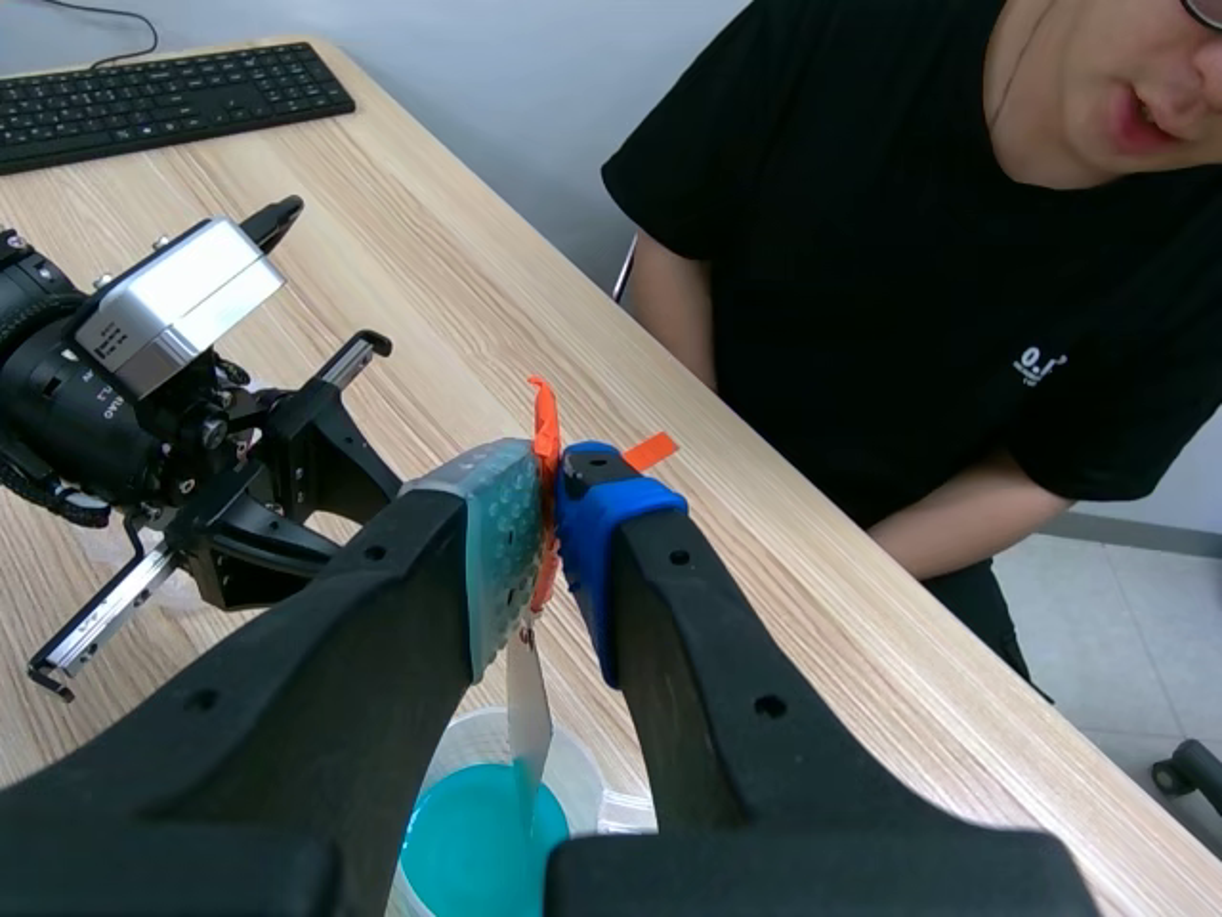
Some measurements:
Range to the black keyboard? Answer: 0.643 meters
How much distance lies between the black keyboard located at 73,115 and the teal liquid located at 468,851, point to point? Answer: 0.696 meters
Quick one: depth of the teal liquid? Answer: 0.347 meters
